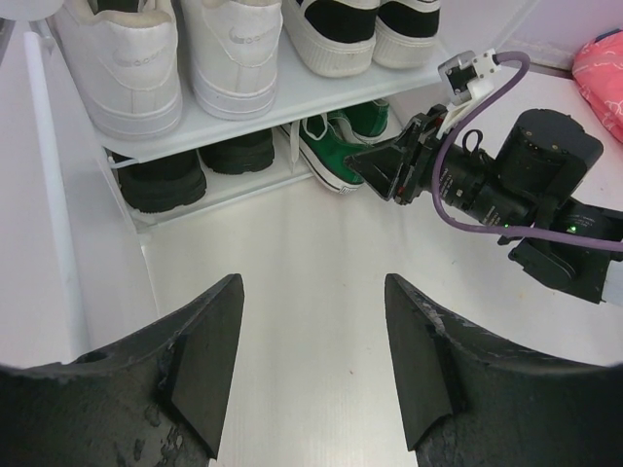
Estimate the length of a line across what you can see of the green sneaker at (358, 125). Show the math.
Real size ≈ 6.4 cm
Edges: (341, 130), (387, 117)
Size in the image = √((387 − 341)² + (130 − 117)²) = 48 px
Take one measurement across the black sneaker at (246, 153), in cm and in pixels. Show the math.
Real size ≈ 8.3 cm
Edges: (206, 164), (273, 147)
Size in the image = √((273 − 206)² + (164 − 147)²) = 69 px
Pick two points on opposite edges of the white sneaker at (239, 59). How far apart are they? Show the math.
Real size ≈ 6.6 cm
Edges: (192, 59), (276, 59)
Size in the image = 276 − 192 = 84 px
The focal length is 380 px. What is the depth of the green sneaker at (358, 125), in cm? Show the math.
Distance = focal length × real size / size in the image = 380 × 6.4 / 48 = 50.7 cm
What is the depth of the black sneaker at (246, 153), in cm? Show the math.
Distance = focal length × real size / size in the image = 380 × 8.3 / 69 = 45.7 cm
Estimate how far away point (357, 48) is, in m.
0.363
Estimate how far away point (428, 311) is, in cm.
10.1
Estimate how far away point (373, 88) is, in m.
0.400
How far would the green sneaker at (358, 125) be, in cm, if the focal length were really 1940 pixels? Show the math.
Distance = focal length × real size / size in the image = 1940 × 6.4 / 48 = 258.7 cm
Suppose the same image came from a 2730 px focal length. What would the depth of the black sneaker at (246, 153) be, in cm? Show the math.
Distance = focal length × real size / size in the image = 2730 × 8.3 / 69 = 328.4 cm
